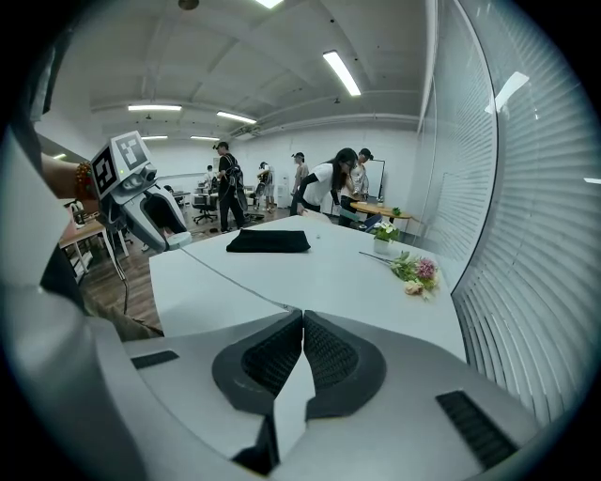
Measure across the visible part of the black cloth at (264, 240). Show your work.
Actual size ≈ 34.3 cm
Edge pixels: (233, 240), (307, 241)
Size in pixels = √((307 − 233)² + (241 − 240)²) = 74 px
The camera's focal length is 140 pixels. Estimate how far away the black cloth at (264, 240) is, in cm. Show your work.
Depth = focal length × actual size ÷ size in pixels = 140 × 34.3 ÷ 74 = 64.9 cm
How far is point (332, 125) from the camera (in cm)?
328.3
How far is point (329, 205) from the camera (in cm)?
416.2
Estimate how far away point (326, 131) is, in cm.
344.6
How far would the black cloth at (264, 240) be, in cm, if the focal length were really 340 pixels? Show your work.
Depth = focal length × actual size ÷ size in pixels = 340 × 34.3 ÷ 74 = 157.6 cm
